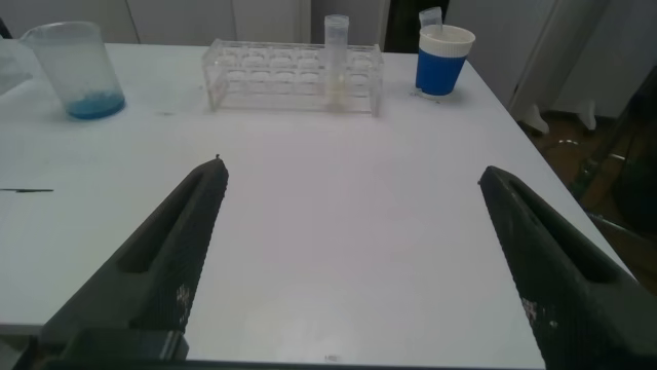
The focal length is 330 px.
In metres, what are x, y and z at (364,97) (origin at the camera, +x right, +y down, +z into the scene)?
(0.058, -0.134, 0.491)

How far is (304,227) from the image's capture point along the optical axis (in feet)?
1.048

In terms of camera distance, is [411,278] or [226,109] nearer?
[411,278]

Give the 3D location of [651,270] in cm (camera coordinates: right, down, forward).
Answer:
(110.9, 28.0, 112.4)

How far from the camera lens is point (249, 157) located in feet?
1.295

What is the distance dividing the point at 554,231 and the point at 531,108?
194.7 centimetres

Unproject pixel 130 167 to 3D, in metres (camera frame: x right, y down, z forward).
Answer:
(-0.223, -0.025, 0.378)

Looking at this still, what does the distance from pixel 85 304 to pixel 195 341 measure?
8.01 inches

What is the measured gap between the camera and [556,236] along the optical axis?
0.293ft

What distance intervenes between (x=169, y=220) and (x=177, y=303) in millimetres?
21

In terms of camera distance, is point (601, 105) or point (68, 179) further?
point (601, 105)

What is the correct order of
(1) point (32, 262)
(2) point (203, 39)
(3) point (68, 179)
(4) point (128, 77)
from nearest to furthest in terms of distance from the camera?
1. (1) point (32, 262)
2. (3) point (68, 179)
3. (4) point (128, 77)
4. (2) point (203, 39)

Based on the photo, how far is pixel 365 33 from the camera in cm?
118.9

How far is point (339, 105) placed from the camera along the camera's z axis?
48.0 cm

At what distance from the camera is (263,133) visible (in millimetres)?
434

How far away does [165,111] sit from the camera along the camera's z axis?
0.467 meters

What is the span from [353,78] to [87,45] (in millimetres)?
341

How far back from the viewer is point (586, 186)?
1.058 m

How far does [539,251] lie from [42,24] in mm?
1694

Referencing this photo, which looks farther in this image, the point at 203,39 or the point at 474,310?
the point at 203,39

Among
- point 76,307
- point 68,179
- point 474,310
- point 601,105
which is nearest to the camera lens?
point 76,307

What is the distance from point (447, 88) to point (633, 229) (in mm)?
1330

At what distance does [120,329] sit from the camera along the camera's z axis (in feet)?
0.191
